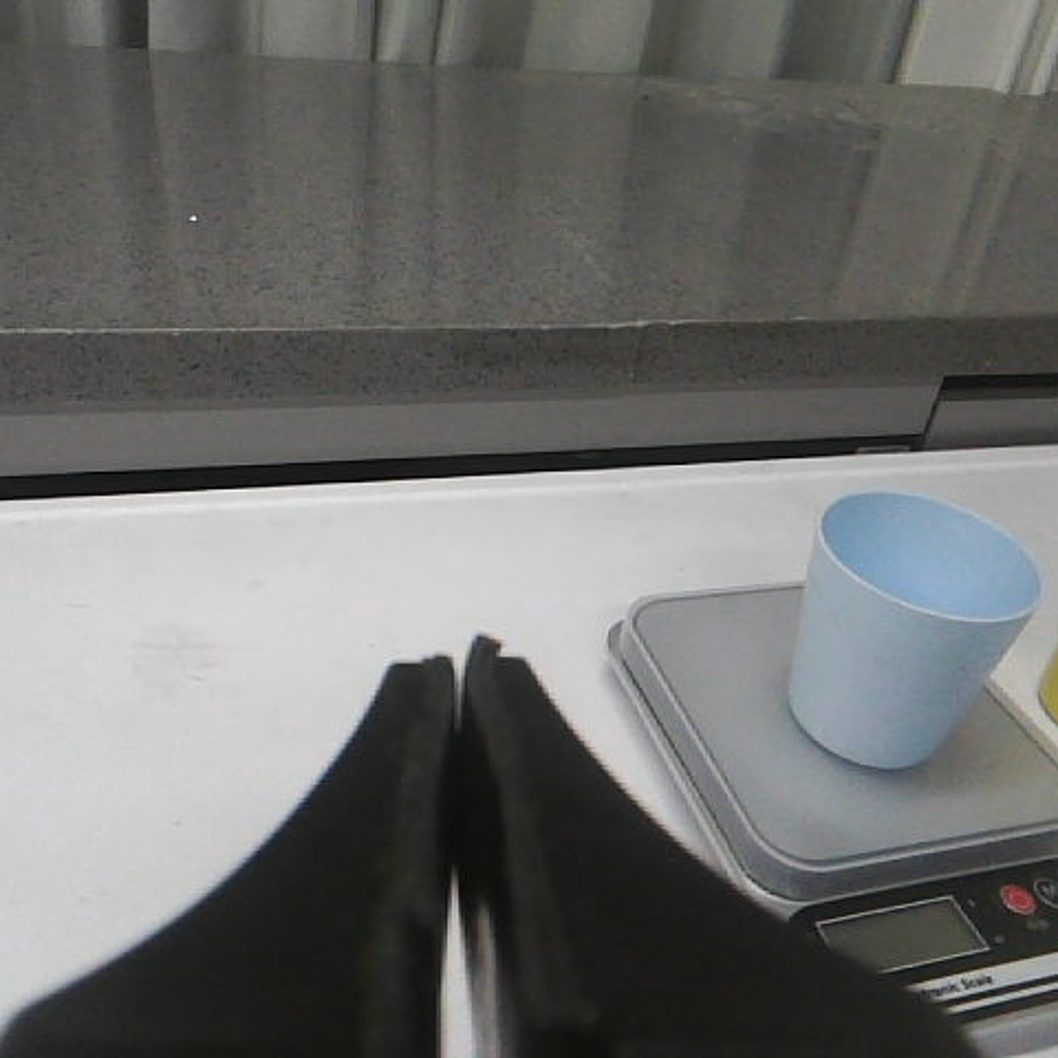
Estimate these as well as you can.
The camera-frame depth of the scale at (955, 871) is 38.5 cm.
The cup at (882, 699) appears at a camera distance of 38.2 cm.
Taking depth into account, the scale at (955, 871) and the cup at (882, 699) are 6.7 cm apart.
